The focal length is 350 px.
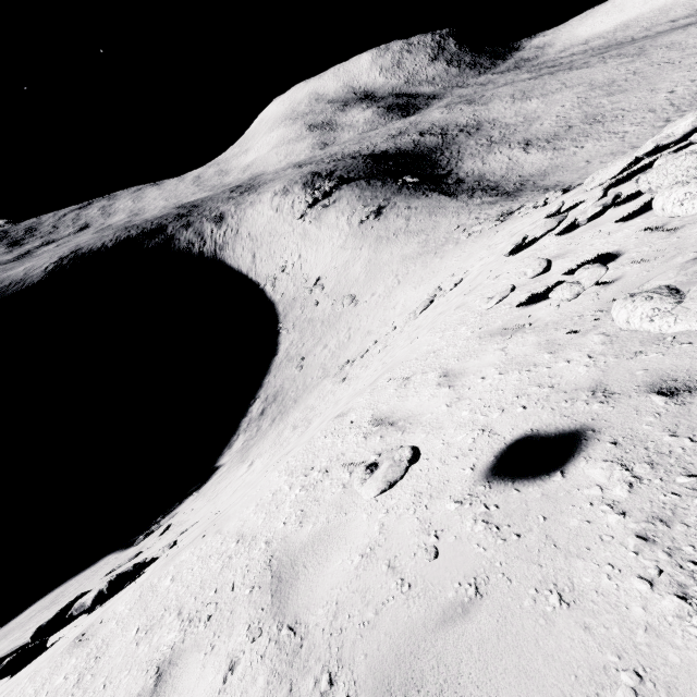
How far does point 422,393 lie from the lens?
187 inches

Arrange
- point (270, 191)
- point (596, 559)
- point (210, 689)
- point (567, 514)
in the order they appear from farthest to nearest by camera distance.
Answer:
point (270, 191) > point (210, 689) > point (567, 514) > point (596, 559)

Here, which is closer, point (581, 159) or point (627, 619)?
point (627, 619)

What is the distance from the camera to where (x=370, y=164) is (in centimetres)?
6744

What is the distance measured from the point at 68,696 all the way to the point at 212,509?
1508 centimetres

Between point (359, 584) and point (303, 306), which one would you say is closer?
point (359, 584)

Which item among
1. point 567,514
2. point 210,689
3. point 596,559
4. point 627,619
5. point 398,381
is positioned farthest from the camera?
point 398,381

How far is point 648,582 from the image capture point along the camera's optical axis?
144 cm

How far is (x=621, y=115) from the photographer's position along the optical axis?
5288 cm

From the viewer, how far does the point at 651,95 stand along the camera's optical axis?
53375 millimetres

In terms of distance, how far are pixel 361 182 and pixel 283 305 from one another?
2659 centimetres

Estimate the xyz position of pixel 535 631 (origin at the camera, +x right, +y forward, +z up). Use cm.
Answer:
(81, 152, -123)

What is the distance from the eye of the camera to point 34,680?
3508mm

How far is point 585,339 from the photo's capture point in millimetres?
3492

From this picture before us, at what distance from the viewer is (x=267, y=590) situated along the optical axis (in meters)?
2.85

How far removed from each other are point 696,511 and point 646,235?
5.04m

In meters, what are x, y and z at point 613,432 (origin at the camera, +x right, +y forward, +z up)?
(1.70, 2.23, -0.54)

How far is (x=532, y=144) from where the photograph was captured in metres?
59.0

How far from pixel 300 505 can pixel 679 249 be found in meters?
5.23

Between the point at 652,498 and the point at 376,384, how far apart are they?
4836 mm

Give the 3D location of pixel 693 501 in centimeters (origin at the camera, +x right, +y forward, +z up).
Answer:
(159, 161, -71)

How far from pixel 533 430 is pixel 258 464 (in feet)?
63.3

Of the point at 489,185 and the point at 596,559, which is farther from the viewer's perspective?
the point at 489,185
